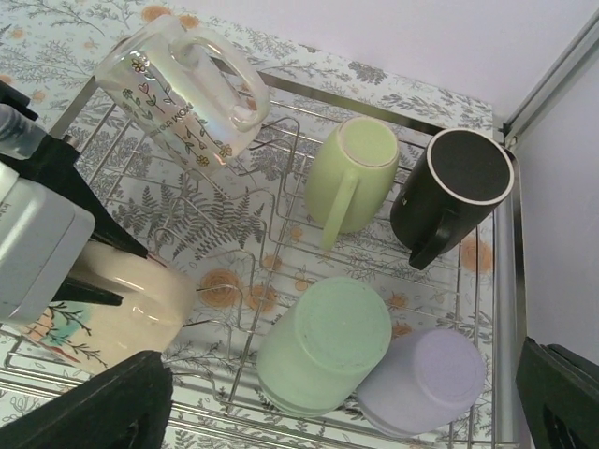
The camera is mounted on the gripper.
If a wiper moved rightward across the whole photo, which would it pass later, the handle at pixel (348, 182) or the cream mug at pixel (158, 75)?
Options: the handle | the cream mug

the handle

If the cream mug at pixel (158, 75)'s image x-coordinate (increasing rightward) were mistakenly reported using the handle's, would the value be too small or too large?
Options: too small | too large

too large

